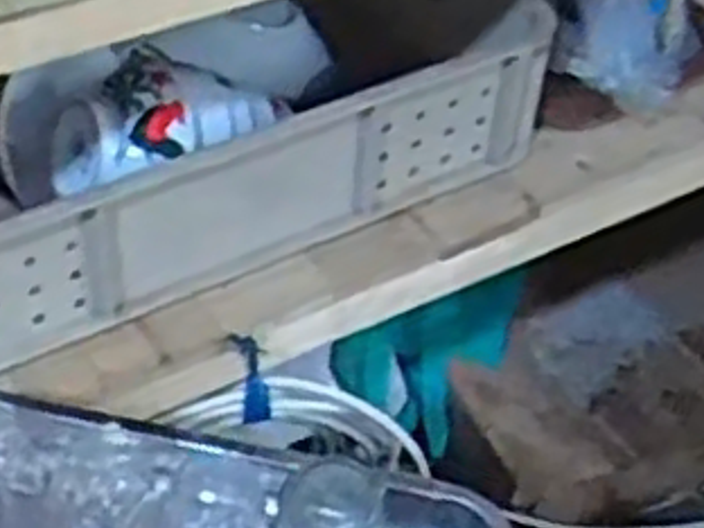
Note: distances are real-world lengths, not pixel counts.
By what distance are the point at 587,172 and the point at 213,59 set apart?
35.0 cm

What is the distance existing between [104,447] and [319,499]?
132 millimetres

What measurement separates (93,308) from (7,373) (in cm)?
7.8

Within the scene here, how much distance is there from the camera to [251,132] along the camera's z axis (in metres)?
0.968

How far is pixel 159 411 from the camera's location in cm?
99.5

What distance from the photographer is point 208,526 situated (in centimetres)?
73.3

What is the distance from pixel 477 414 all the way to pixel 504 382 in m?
0.064

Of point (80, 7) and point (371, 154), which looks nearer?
point (80, 7)

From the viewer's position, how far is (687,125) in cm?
116.2

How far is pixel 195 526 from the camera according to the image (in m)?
0.735

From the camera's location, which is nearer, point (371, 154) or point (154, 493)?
point (154, 493)

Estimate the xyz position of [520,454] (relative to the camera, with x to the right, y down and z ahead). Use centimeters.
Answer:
(18.9, 21.5, 147.7)

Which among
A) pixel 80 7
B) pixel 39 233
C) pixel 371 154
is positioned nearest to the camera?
pixel 80 7

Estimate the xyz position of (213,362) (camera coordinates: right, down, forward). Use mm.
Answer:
(-105, 74, 985)

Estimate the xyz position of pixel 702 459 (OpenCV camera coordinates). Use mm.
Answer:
(423, 235, 1591)

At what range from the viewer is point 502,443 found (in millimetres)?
1496

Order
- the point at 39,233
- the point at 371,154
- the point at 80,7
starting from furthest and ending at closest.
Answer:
the point at 371,154 > the point at 39,233 > the point at 80,7

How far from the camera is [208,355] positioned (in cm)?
98.1

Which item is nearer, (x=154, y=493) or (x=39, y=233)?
(x=154, y=493)

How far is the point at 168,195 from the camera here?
3.052 feet

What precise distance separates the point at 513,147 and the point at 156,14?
1.507 ft

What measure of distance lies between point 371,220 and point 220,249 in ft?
0.459

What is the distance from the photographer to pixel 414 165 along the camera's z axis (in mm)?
1079
